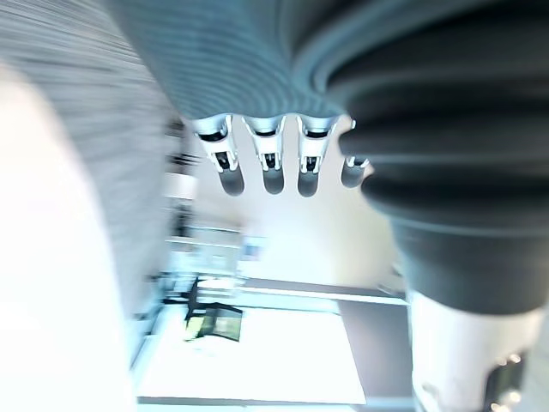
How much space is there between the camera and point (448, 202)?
63 millimetres

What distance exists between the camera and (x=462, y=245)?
73 mm

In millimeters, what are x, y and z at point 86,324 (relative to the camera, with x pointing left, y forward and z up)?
(324, 430, -182)

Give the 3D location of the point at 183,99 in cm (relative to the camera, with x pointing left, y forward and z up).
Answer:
(3.5, 9.2, 4.1)

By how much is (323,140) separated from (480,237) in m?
0.09

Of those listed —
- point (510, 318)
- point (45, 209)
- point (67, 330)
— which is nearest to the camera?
point (510, 318)

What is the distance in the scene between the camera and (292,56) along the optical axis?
0.07 metres

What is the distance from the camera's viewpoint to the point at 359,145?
0.231 ft

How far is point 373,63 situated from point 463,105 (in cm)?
2.1

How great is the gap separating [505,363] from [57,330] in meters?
0.48

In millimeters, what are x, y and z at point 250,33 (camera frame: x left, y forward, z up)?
(8, 64, 44)

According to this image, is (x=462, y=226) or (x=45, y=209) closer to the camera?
(x=462, y=226)

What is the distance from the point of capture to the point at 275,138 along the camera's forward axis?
0.14 m

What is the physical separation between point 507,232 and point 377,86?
0.05 metres

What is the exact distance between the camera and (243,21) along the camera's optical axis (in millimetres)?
61

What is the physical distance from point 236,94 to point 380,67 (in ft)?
0.15

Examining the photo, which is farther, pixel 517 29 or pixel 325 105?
pixel 325 105

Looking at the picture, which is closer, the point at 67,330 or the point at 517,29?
the point at 517,29

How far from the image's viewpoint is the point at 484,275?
78 millimetres

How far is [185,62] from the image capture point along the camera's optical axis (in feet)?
0.25

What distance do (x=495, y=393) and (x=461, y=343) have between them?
0.03m

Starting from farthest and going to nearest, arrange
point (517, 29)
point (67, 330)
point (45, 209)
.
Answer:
point (67, 330), point (45, 209), point (517, 29)

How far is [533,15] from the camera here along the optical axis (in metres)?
0.04
